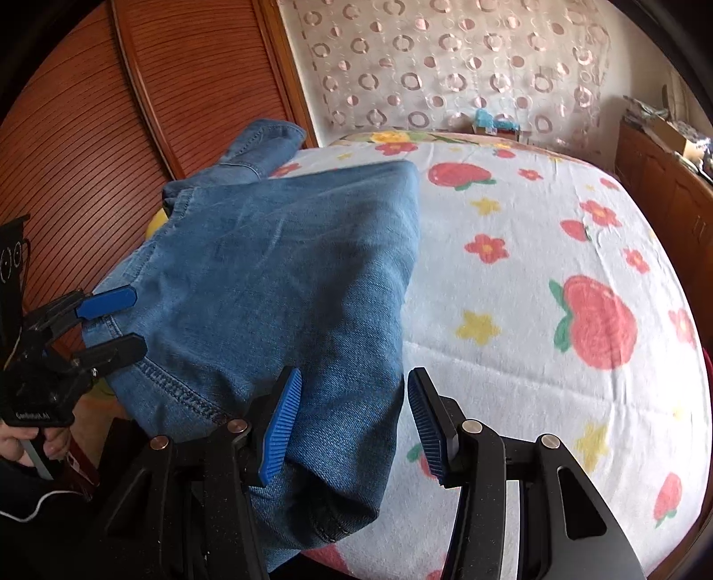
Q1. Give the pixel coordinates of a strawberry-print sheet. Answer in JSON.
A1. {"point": [557, 291]}

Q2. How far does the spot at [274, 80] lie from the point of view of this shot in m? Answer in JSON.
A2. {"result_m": 0.962}

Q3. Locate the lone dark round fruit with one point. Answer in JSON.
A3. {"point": null}

